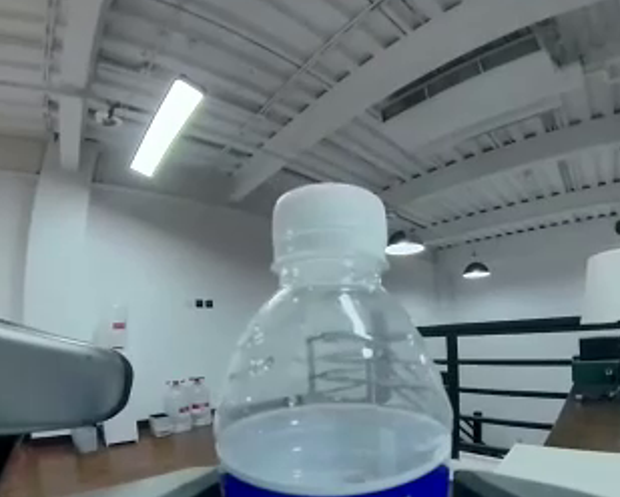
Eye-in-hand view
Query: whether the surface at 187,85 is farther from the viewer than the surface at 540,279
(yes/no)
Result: no
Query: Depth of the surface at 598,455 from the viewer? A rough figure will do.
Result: Roughly 0.2m from the viewpoint.
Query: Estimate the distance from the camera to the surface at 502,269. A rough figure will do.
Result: It's about 4.5m away.
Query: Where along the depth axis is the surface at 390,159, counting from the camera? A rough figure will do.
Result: Depth: 3.3m.
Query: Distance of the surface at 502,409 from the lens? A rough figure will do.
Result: 3.4m, roughly.
